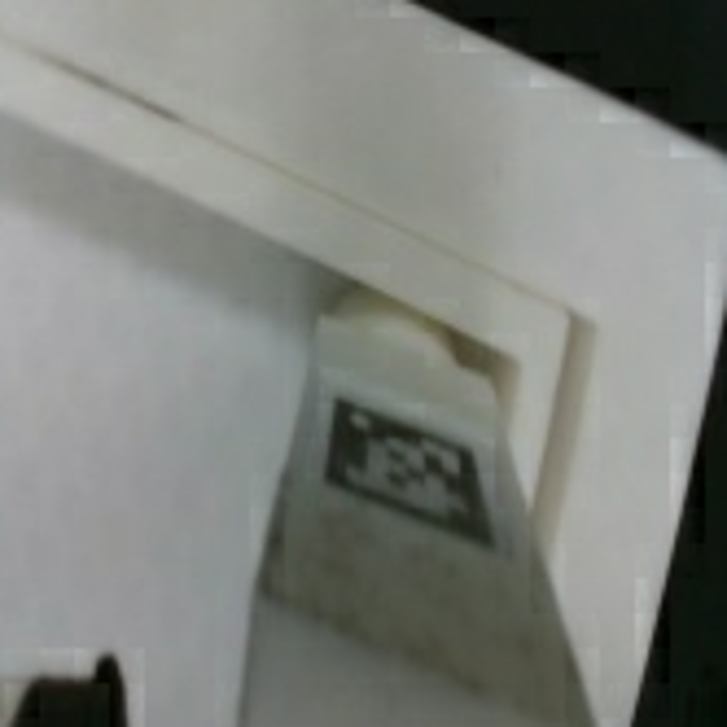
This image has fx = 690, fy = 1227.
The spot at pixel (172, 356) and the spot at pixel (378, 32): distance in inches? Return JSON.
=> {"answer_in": 2.5}
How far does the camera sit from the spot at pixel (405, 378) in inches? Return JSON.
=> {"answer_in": 4.4}
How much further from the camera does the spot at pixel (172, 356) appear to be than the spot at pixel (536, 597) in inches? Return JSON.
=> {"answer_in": 2.9}
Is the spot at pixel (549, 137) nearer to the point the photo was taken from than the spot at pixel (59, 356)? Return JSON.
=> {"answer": true}
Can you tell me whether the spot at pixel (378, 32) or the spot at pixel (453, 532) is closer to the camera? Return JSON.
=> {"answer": "spot at pixel (453, 532)"}
